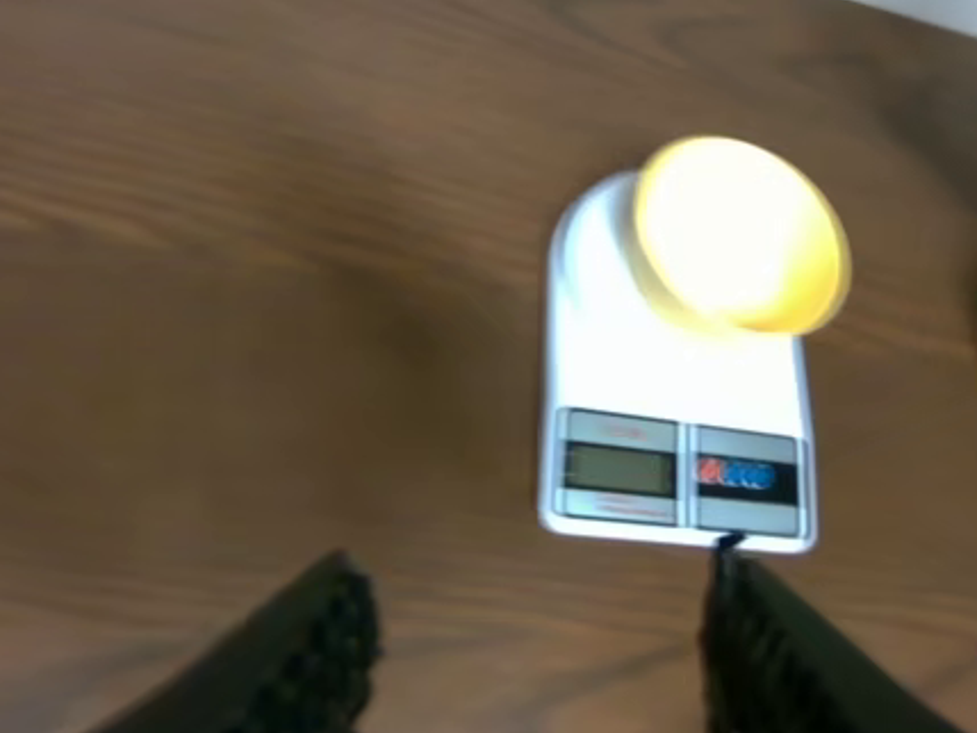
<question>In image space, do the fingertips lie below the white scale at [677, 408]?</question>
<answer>yes</answer>
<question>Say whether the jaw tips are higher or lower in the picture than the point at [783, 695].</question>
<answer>higher</answer>
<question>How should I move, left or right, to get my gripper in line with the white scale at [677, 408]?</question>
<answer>right</answer>
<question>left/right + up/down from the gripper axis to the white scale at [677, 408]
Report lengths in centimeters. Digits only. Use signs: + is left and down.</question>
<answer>[-7.2, 13.6]</answer>
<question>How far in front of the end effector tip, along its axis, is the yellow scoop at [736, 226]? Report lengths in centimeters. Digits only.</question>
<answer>34.0</answer>
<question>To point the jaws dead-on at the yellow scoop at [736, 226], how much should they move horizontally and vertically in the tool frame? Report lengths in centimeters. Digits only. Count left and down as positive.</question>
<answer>[-11.1, 5.7]</answer>
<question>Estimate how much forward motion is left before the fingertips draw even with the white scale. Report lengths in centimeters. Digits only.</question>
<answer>26.8</answer>
